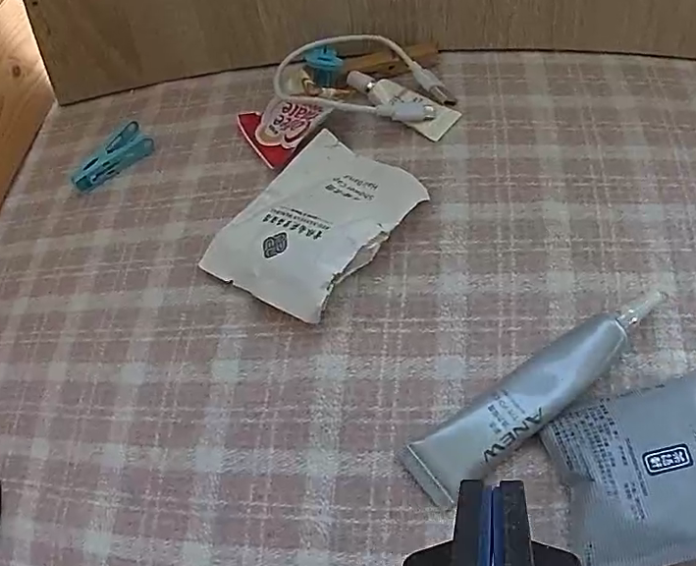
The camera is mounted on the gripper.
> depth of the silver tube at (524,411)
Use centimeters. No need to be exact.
Somewhere near 21 cm.
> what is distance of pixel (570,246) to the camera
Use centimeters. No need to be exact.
The camera is 26 cm from pixel (570,246).
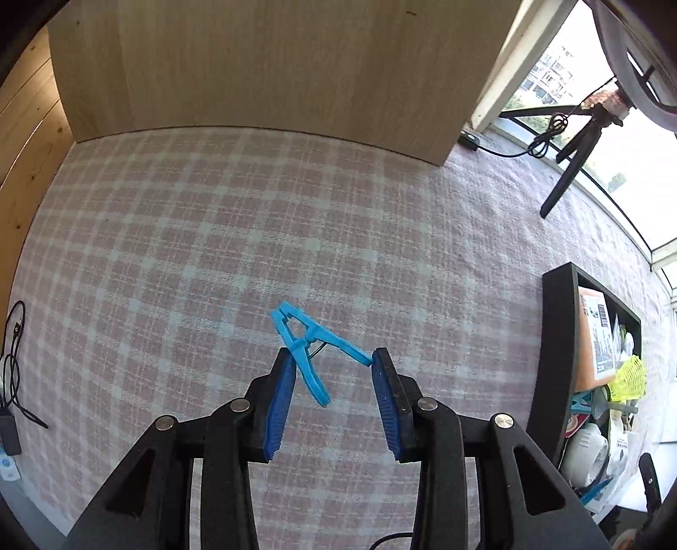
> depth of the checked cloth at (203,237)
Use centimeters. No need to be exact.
Somewhere near 19 cm.
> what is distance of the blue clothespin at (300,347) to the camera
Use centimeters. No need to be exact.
The camera is 11 cm from the blue clothespin at (300,347).
